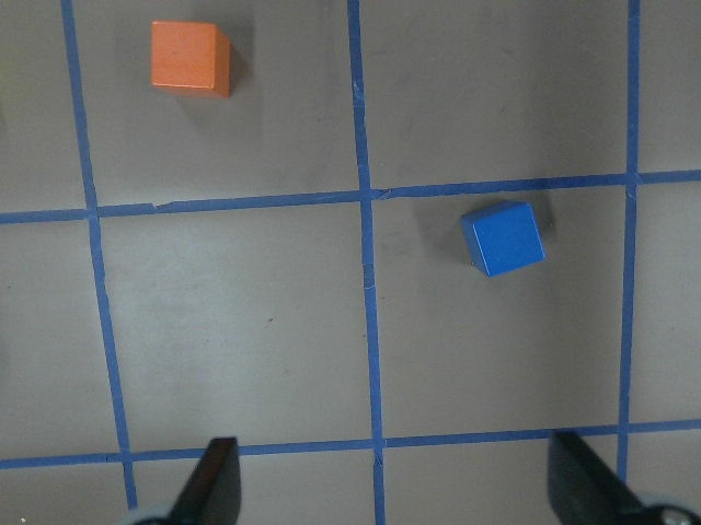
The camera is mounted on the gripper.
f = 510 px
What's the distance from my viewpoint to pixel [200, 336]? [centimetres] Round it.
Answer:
Pixel [200, 336] sits about 47 cm away.
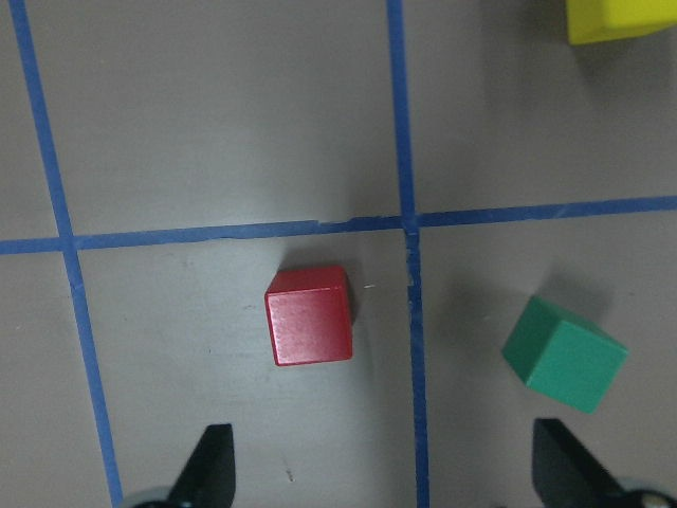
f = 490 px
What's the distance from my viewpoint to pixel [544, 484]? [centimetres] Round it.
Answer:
Pixel [544, 484] sits about 14 cm away.
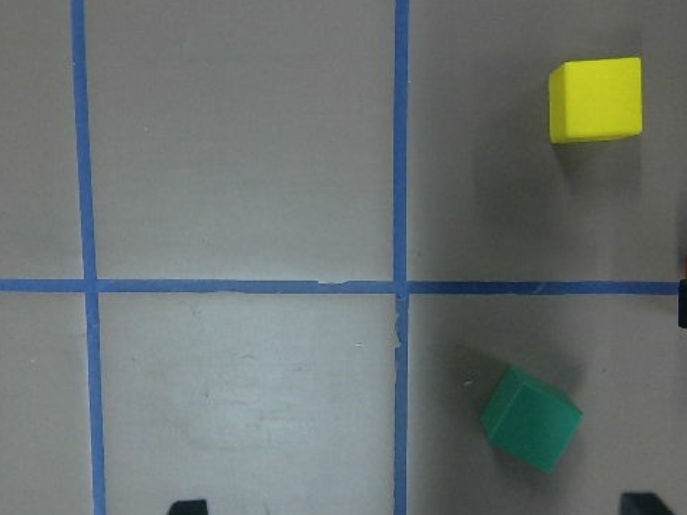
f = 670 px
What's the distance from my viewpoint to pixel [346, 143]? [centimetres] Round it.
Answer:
Pixel [346, 143] sits about 50 cm away.
